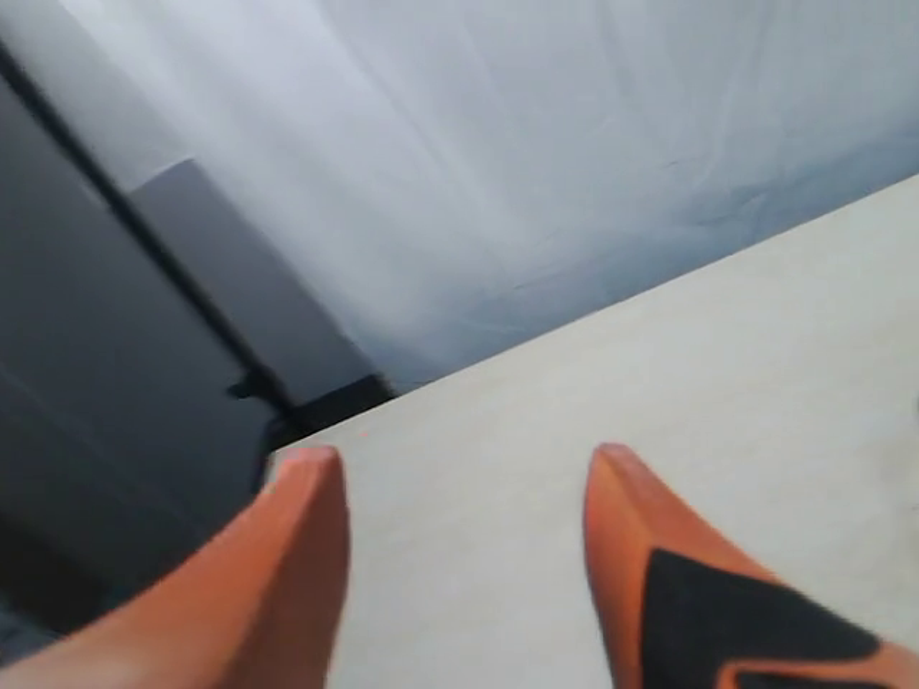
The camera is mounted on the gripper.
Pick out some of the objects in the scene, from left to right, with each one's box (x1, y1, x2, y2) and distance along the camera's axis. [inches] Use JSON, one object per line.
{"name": "black metal pole", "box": [0, 40, 316, 435], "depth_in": 34.8}
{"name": "white plastic curtain", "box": [53, 0, 919, 390], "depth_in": 29.4}
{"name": "gray panel", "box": [132, 161, 372, 403], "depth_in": 31.6}

